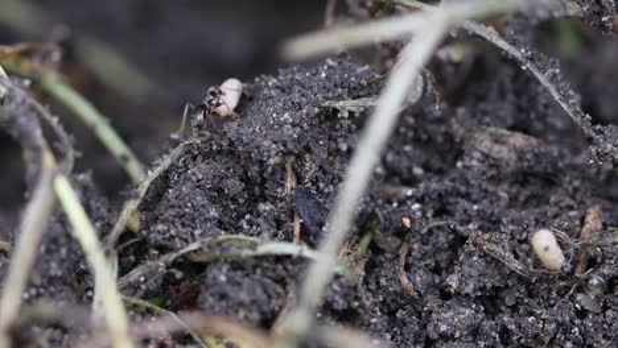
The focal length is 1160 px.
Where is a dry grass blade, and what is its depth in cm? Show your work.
Location: (369, 160)
Endpoints: (303, 328), (437, 15)
Size in the image = √((437 − 303)² + (328 − 15)²) = 340 px
Physical size ≈ 2.0 cm
Distance from the camera = focal length × physical size ÷ size in the image = 1160 × 2.0 ÷ 340 = 6.8 cm
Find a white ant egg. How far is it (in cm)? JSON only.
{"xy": [548, 249], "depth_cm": 7.9}
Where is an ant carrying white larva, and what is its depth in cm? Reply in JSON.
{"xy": [213, 106], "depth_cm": 8.4}
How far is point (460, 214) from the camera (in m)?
0.085
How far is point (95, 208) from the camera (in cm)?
7.8
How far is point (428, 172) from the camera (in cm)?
9.0
